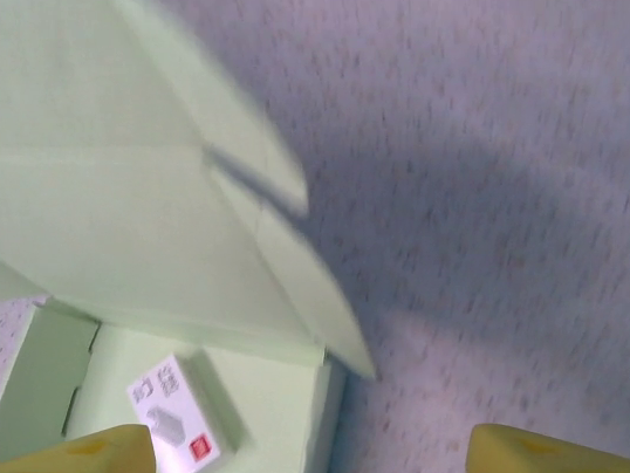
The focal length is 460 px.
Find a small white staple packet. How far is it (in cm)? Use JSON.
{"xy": [190, 445], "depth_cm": 20.5}
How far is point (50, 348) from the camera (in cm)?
23.4
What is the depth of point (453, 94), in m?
0.24
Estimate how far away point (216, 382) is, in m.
0.23
